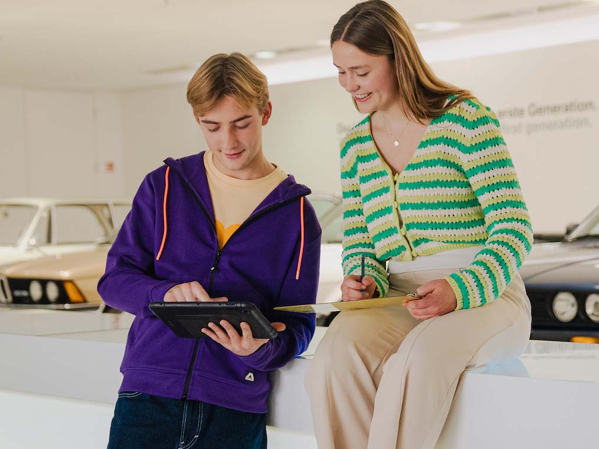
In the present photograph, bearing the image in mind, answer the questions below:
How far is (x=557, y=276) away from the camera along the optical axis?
4.45 m

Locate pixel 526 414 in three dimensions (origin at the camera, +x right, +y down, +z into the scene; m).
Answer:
(0.47, 0.39, 1.93)

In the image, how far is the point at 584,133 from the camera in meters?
10.1

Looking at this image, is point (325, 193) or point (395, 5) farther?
point (395, 5)

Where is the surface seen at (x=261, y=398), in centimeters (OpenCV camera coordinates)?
(-9, 41, 223)

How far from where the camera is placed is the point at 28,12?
31.4ft

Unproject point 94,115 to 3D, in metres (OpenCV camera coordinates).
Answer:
(-3.65, -1.95, 16.97)

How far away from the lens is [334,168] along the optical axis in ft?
43.5

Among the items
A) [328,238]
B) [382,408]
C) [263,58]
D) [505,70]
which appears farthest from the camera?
[263,58]

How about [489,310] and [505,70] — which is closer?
[489,310]

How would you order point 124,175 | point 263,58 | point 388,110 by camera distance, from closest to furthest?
point 388,110
point 263,58
point 124,175

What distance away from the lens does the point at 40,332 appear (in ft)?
10.1

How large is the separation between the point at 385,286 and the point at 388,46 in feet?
1.75

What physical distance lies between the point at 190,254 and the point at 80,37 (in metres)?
9.61

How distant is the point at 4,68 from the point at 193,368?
498 inches

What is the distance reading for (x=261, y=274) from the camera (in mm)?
2160

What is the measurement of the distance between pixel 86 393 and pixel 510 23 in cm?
862

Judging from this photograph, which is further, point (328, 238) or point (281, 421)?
point (328, 238)

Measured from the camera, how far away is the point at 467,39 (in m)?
11.4

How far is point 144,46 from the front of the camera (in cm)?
1191

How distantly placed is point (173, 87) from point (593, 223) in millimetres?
11236

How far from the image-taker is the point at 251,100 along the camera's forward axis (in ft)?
7.03

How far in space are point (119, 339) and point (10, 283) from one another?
4.66 metres
